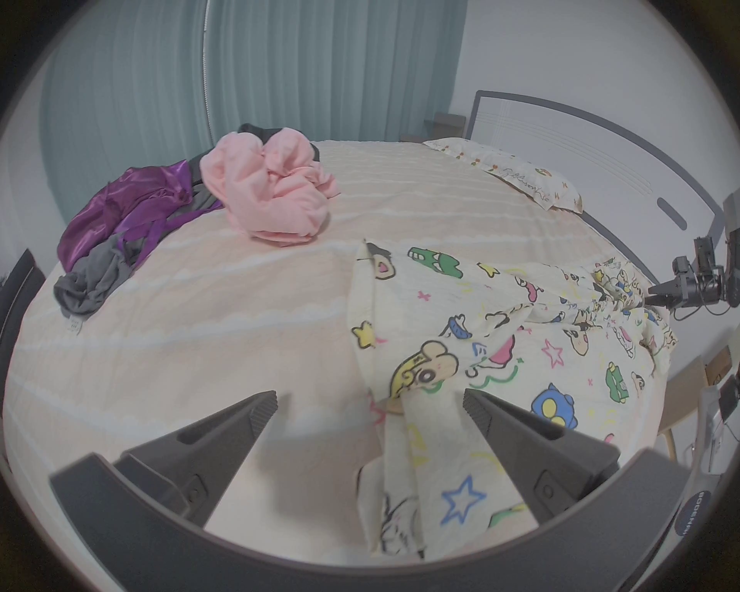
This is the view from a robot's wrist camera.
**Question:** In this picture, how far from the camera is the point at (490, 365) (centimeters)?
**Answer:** About 10.9cm.

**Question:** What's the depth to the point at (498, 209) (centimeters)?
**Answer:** About 35.0cm.

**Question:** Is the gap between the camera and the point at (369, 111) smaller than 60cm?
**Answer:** No.

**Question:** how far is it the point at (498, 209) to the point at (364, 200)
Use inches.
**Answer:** About 11.1in.

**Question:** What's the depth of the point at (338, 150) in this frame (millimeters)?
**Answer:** About 635mm.

